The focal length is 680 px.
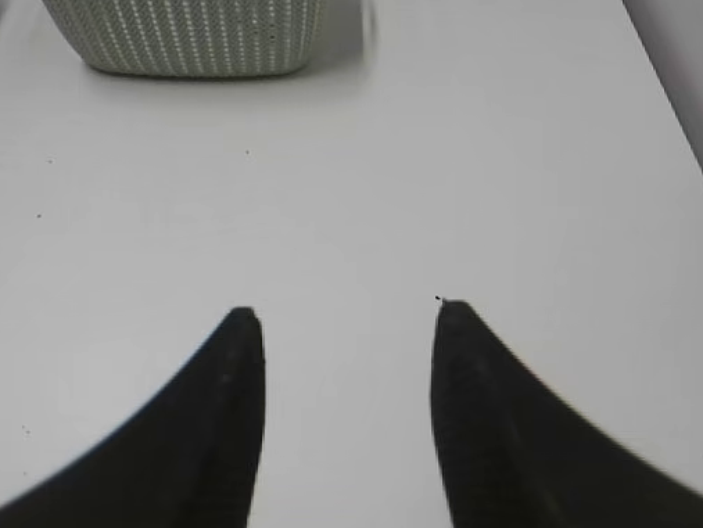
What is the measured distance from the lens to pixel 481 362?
9.7cm

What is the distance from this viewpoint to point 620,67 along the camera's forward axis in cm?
50.3

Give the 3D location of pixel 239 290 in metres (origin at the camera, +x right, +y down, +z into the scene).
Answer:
(-0.063, 0.015, 0.386)

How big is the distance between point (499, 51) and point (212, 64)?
8.50 inches

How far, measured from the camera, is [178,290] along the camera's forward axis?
0.386 m

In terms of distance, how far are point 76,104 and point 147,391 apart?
0.745 ft

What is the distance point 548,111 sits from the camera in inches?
18.71

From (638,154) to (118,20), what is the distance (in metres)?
0.353

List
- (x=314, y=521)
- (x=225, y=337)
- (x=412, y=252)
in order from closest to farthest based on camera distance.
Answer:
(x=225, y=337), (x=314, y=521), (x=412, y=252)

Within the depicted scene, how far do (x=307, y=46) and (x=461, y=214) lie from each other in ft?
0.543

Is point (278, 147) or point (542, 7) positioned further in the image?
point (542, 7)

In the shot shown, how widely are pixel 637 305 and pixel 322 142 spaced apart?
22.0cm

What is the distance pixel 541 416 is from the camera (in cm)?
8.5

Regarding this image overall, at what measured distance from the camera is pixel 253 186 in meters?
0.430

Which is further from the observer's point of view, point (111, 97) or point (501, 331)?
point (111, 97)

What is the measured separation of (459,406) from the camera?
0.101m

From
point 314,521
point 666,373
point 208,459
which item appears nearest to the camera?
point 208,459

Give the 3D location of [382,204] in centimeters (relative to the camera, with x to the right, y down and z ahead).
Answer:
(1.9, -3.7, 42.4)

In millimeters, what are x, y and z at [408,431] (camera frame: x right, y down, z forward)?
(28, 82, 343)

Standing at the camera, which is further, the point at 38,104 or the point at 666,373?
the point at 38,104

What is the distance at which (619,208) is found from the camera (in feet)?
1.396

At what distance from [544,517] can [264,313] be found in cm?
32.0

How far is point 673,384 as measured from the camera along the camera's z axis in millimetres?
361
